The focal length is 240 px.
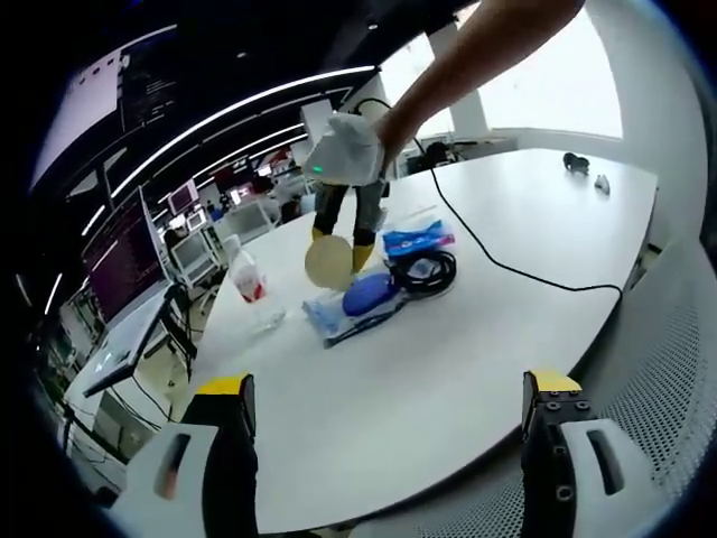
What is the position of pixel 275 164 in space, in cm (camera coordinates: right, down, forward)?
(-273.6, -291.2, 521.7)

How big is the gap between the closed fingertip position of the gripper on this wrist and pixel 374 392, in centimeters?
14.2

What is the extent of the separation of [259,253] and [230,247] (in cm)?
55.1

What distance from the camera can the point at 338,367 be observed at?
28.9cm

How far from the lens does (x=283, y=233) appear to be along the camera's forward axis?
37.25 inches

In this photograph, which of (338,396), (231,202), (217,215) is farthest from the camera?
(217,215)

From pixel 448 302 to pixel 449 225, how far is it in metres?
0.277

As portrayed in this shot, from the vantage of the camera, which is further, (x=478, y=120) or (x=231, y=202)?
(x=231, y=202)

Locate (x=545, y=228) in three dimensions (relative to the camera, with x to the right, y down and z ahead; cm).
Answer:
(36.2, -10.7, 42.5)

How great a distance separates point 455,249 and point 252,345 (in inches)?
16.80

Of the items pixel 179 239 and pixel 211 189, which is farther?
pixel 211 189

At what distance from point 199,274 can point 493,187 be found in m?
2.944

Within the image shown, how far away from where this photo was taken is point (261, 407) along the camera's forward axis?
0.253m

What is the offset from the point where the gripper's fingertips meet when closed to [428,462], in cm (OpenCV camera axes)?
(4.5, 11.4, 3.6)

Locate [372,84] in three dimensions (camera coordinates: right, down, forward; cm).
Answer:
(-17.9, -417.8, 392.1)

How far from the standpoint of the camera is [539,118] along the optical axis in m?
1.679

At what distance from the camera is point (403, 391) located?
9.23 inches

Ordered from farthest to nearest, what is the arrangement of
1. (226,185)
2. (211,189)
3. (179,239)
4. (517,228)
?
(211,189) > (226,185) > (179,239) > (517,228)

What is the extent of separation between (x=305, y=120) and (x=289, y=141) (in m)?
0.785

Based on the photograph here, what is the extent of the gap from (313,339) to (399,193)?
30.47 inches

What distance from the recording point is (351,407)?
233 millimetres

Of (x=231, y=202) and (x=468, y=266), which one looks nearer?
(x=468, y=266)

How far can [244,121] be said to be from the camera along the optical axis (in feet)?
12.517

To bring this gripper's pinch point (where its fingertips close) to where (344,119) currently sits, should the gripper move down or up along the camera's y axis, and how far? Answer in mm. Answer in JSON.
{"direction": "up", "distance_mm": 193}

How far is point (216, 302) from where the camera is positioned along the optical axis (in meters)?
0.578

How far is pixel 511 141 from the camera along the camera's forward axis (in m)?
2.131

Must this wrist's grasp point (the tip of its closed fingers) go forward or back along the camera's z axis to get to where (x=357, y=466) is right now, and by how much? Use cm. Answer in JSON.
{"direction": "forward", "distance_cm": 4.7}
